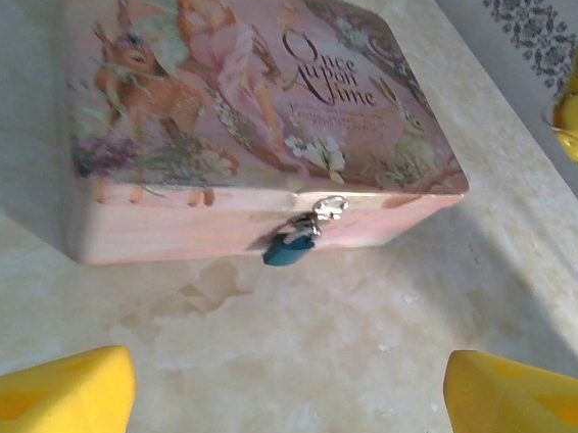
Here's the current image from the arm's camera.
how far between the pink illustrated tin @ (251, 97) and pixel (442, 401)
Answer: 9.7 inches.
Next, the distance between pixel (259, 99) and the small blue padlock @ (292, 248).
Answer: 3.4 inches.
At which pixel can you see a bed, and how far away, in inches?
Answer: Not in the image.
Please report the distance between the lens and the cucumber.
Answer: No cucumber in this image.
